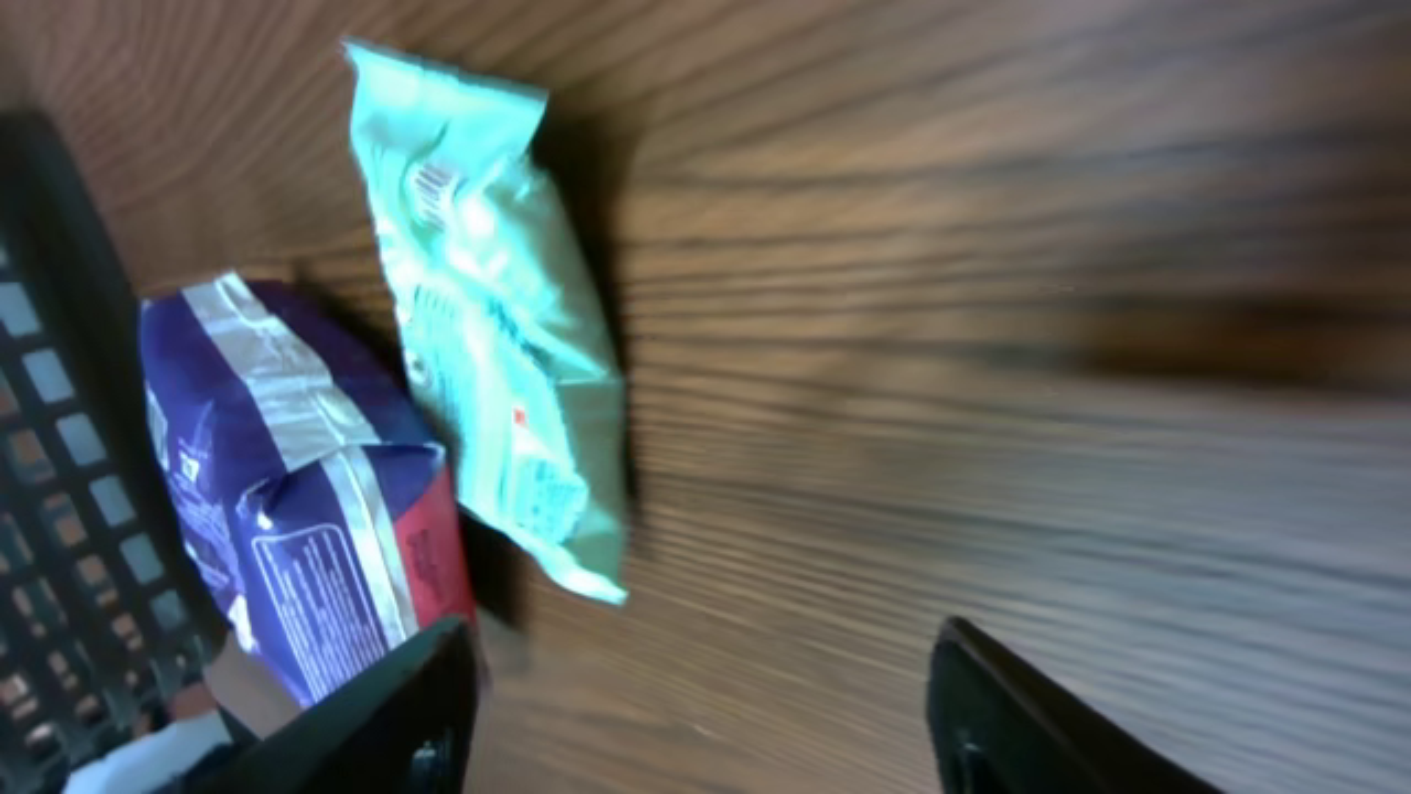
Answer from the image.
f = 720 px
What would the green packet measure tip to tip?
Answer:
roughly 12.8 cm
